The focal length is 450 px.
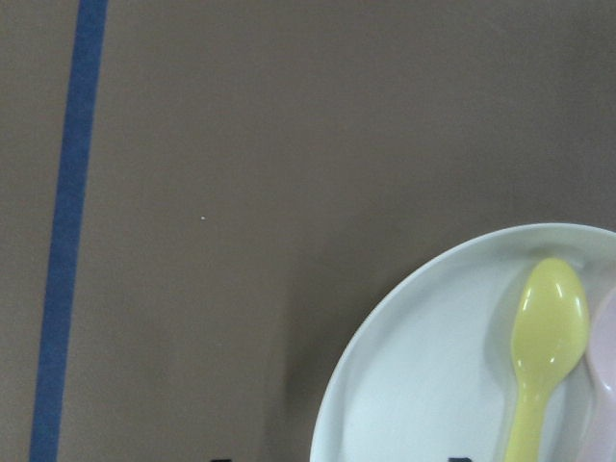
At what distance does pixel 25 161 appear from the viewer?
6.54 inches

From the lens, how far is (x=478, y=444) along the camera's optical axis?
191 mm

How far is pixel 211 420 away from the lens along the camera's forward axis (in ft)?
0.593

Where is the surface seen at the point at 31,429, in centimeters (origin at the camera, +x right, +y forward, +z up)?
(-10.7, 17.2, -7.6)

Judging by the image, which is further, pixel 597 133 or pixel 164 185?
pixel 597 133

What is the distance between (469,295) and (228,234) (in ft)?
0.332

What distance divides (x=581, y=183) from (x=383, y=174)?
9.0cm

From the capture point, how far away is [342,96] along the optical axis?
0.590 ft

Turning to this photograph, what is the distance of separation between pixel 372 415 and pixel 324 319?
0.044 m

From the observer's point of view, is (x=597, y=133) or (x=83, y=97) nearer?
(x=83, y=97)

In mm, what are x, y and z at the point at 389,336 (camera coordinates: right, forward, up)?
(33, 180, -42)

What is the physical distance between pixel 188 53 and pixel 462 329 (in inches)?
6.13

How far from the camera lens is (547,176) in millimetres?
193

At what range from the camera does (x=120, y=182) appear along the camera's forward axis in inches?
6.74

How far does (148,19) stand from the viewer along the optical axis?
0.554ft

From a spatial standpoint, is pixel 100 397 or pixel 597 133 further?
pixel 597 133

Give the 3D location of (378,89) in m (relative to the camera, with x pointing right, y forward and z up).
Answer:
(0.029, 0.182, 0.058)

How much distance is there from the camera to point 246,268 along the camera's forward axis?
7.05 inches

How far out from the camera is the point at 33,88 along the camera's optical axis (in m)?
0.165

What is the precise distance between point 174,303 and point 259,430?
0.063 metres

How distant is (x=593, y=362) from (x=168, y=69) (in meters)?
0.210
